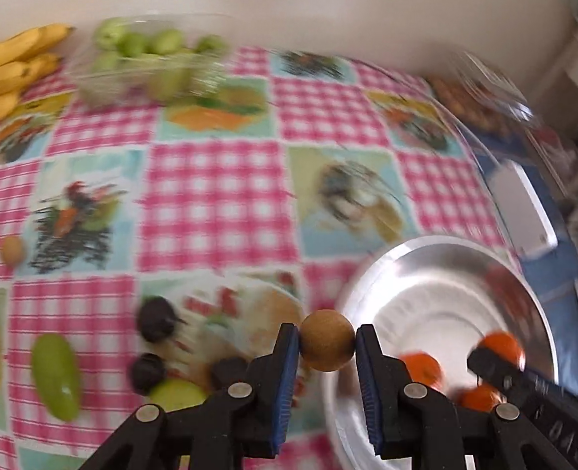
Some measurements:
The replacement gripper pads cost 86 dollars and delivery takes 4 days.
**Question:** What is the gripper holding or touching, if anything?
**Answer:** A small round brown object that looks like a fruit is between the gripper's fingers.

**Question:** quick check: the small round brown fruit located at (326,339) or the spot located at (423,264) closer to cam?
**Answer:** the small round brown fruit

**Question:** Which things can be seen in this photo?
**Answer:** There are black gripper fingers, a round pale dish, a checked tablecloth, a clear container, and yellow, green, brown, orange-red and dark fruit-like items.

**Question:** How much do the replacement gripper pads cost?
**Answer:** 86 dollars

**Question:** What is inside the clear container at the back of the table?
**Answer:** Several round green fruit-like items are in the clear container.

